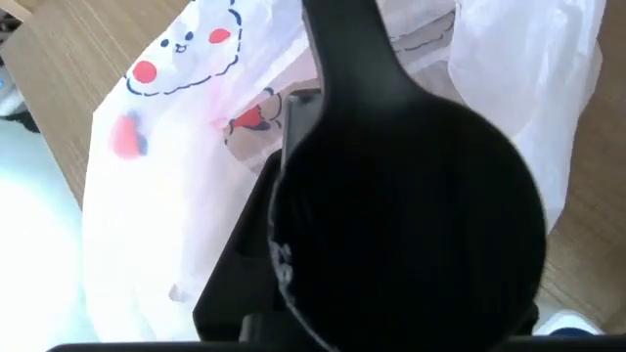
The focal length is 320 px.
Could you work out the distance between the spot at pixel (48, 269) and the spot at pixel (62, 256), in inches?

2.8

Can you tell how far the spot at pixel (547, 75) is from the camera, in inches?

5.8

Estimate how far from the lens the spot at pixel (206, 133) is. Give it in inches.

8.1

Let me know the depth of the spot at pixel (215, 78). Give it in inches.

7.0

